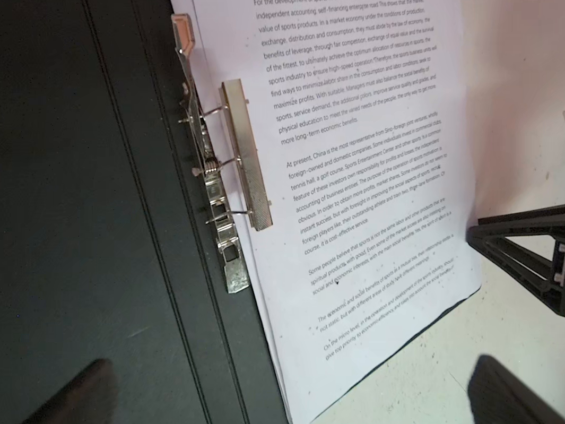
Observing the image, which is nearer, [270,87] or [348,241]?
[270,87]

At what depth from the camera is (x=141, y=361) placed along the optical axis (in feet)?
0.610

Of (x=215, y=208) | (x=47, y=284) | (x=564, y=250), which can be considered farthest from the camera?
(x=564, y=250)

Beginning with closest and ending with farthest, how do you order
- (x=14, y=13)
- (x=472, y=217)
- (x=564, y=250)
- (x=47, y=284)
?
(x=14, y=13), (x=47, y=284), (x=564, y=250), (x=472, y=217)

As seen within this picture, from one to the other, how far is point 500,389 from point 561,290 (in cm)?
23.1

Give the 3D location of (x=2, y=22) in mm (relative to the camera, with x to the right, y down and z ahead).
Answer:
(-110, -70, 136)

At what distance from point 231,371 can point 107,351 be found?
69 millimetres

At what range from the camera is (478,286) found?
32.7cm

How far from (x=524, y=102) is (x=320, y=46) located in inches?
9.40

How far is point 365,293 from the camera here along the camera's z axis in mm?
256

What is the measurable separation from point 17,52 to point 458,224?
30.9 cm

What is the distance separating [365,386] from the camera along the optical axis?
0.272 meters

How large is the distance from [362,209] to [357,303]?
6.2 centimetres

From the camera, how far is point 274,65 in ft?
0.641

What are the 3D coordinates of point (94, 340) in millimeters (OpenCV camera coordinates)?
(-88, 56, 173)

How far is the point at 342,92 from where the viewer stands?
22.1 cm

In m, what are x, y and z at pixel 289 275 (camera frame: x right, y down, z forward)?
(0.005, 0.035, 0.222)

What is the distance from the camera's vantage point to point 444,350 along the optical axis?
1.040ft

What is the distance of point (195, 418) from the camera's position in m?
0.206

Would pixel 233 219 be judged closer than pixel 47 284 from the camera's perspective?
No

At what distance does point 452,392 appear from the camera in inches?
13.09

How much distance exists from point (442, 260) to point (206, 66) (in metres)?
0.234

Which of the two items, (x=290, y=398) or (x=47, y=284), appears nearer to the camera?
(x=47, y=284)
